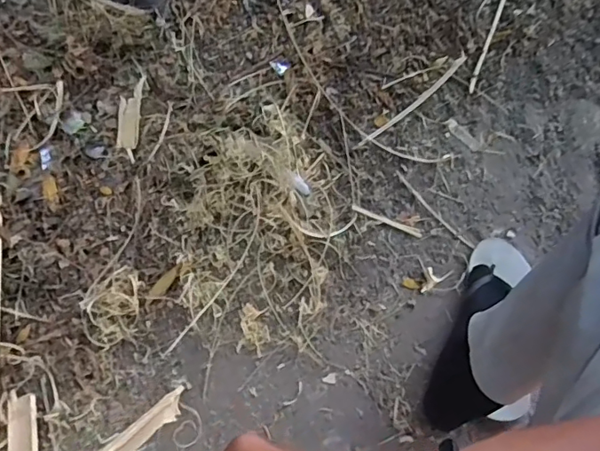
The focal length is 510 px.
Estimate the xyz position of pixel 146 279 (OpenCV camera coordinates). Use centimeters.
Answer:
(-22.1, 7.7, 75.2)

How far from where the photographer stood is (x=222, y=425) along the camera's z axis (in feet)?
2.375

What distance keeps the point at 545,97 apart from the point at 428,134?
23.0 centimetres

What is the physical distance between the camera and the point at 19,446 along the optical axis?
69.9cm

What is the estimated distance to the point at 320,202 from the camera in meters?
0.798

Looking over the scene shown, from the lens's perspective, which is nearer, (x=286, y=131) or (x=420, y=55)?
(x=286, y=131)

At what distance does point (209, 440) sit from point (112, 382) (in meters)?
0.157

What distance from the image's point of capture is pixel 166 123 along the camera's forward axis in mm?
777

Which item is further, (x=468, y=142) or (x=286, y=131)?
(x=468, y=142)

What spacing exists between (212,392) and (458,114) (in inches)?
23.73

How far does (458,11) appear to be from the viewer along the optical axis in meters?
0.899

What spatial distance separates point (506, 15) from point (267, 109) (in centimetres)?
49.1

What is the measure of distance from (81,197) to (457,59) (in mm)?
659

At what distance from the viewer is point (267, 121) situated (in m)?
0.780

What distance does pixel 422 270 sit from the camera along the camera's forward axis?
78.8 cm

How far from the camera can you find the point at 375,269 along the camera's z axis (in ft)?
2.569

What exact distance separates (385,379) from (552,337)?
330mm

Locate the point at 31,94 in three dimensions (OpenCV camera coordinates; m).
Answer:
(-0.384, -0.188, 0.746)

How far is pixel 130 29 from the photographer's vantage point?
0.762 meters

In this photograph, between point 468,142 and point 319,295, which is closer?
point 319,295

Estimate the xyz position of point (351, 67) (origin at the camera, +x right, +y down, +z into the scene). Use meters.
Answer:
(0.086, -0.266, 0.858)
